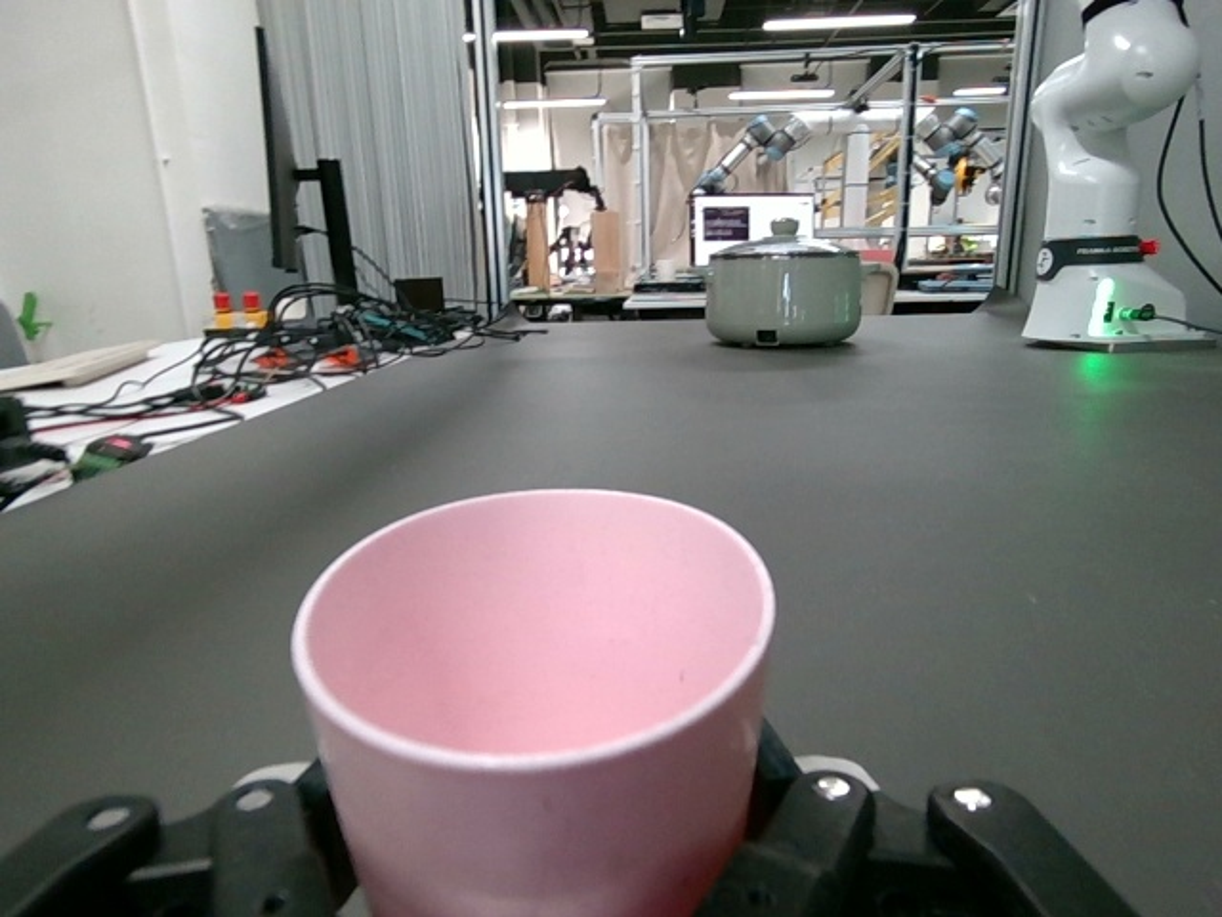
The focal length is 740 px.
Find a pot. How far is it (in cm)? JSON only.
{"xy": [783, 287], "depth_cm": 108.6}
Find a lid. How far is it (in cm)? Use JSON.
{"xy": [783, 243], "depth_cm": 114.0}
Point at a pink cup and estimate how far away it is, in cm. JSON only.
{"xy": [527, 667], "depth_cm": 13.8}
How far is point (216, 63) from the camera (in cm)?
242.3
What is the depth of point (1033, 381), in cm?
78.4
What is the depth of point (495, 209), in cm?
175.2
